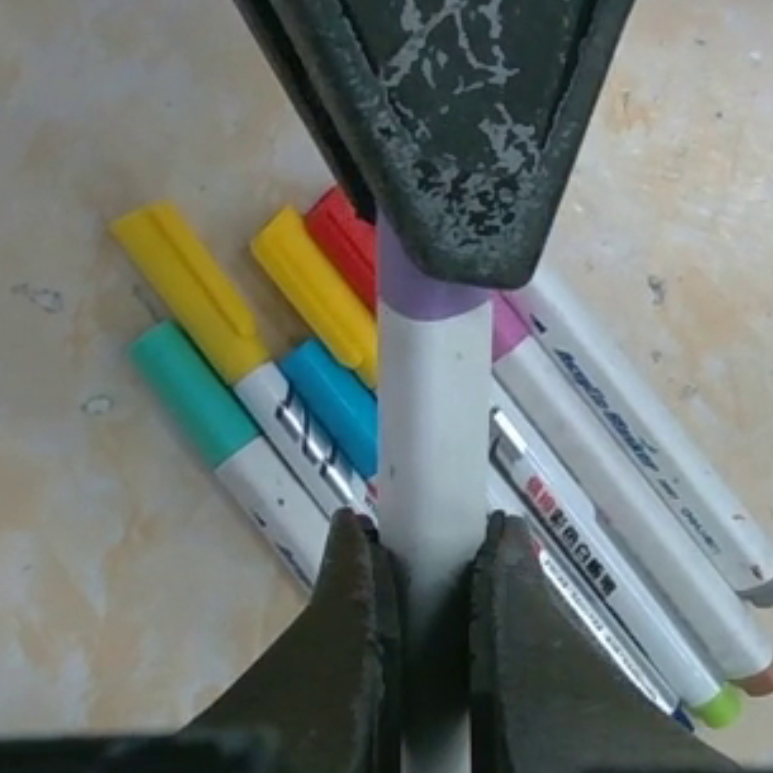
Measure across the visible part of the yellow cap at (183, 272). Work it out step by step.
Actual span: about 3.9 cm
Opposite edges: (137, 210), (253, 368)
Apparent span = sqrt((253 - 137)^2 + (368 - 210)^2) = 196 px
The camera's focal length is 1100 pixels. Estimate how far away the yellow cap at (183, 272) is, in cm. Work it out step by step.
Depth = focal length * actual span / apparent span = 1100 * 3.9 / 196 = 21.9 cm
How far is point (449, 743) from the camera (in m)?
0.112
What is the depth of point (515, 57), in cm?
9.6
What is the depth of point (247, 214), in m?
0.232
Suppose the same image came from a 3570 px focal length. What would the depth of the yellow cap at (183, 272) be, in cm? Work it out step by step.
Depth = focal length * actual span / apparent span = 3570 * 3.9 / 196 = 71.0 cm
